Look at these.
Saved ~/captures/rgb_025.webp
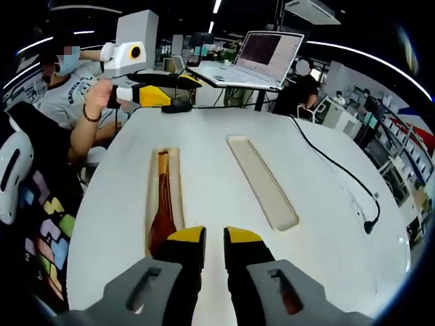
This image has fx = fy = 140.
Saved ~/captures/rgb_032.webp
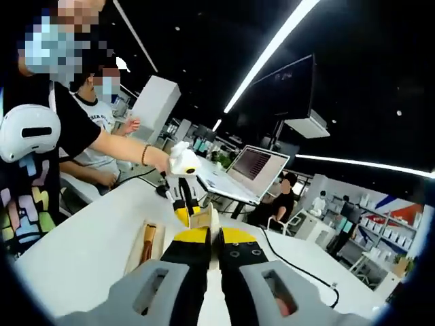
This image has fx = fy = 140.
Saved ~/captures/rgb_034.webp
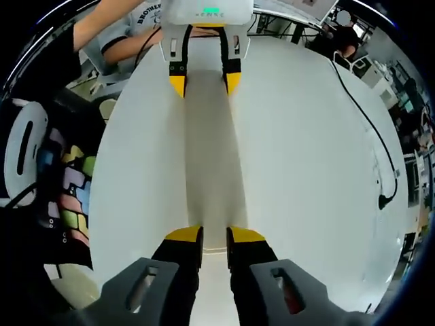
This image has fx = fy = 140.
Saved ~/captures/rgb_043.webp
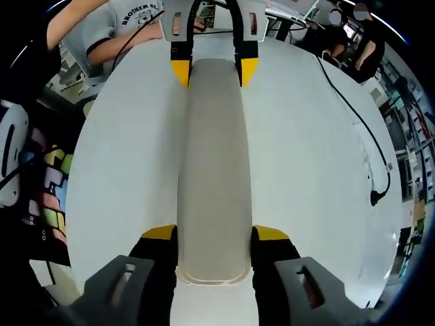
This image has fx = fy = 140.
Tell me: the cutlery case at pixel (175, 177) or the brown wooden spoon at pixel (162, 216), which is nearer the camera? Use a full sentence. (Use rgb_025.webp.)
Of the cutlery case at pixel (175, 177) and the brown wooden spoon at pixel (162, 216), the lower depth value goes to the brown wooden spoon.
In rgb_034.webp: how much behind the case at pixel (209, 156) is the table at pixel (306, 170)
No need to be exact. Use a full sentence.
Taking the case at pixel (209, 156) as the reference, the table at pixel (306, 170) is farther away by 34 millimetres.
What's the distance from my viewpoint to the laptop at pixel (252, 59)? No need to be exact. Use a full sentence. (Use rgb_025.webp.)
From where the picture was taken, the laptop at pixel (252, 59) is about 498 millimetres away.
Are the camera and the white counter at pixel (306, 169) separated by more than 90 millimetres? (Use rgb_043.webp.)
yes
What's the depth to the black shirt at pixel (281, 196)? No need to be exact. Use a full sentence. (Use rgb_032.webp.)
The black shirt at pixel (281, 196) has a depth from the camera of 1841 millimetres.
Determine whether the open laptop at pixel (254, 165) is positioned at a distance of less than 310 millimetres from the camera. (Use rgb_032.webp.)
no
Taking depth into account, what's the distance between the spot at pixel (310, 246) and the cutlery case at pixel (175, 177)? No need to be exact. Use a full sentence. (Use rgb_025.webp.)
From the spot at pixel (310, 246) to the cutlery case at pixel (175, 177) it is 251 millimetres.
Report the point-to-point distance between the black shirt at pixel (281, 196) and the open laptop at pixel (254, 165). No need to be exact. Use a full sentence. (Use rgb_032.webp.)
Measured in 3D, the distance from the black shirt at pixel (281, 196) to the open laptop at pixel (254, 165) is 1425 millimetres.
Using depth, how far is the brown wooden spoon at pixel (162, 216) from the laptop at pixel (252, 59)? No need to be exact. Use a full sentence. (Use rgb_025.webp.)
The 3D distance between the brown wooden spoon at pixel (162, 216) and the laptop at pixel (252, 59) comes to 661 millimetres.
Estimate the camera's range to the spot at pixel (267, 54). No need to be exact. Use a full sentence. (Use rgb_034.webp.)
From the lens, the spot at pixel (267, 54) is about 263 millimetres away.
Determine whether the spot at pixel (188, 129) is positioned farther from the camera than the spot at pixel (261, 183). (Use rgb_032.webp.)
yes
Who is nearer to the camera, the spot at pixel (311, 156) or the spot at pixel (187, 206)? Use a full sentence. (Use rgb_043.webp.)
Of the spot at pixel (311, 156) and the spot at pixel (187, 206), the shallower in depth is the spot at pixel (187, 206).
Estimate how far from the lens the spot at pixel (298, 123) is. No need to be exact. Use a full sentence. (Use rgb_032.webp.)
Relative to the camera, the spot at pixel (298, 123) sits at a depth of 2830 millimetres.
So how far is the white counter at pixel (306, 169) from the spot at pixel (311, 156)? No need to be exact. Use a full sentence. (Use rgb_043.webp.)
The 3D distance between the white counter at pixel (306, 169) and the spot at pixel (311, 156) comes to 26 millimetres.
